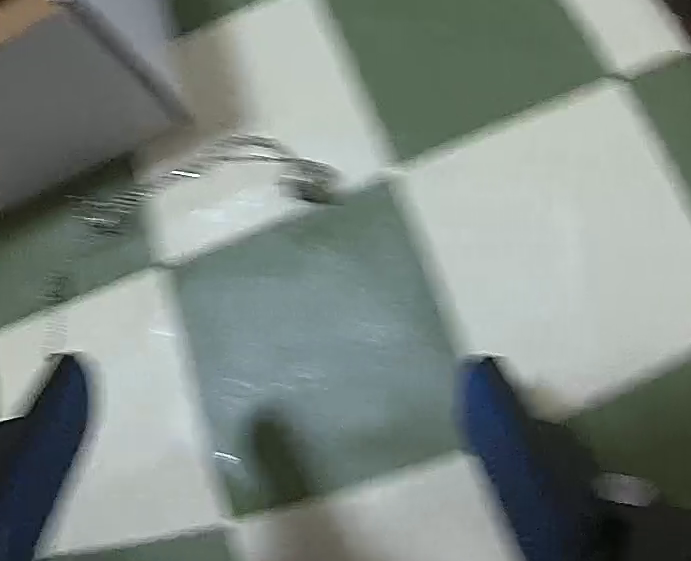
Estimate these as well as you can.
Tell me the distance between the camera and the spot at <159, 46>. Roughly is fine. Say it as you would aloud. Nineteen centimetres.
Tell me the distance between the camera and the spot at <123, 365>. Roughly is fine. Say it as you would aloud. Eighteen centimetres.
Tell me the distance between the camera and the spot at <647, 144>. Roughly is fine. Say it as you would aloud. Sixteen centimetres.
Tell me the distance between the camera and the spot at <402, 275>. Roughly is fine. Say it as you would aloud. Seventeen centimetres.
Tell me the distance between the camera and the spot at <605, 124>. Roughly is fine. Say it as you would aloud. Seventeen centimetres.
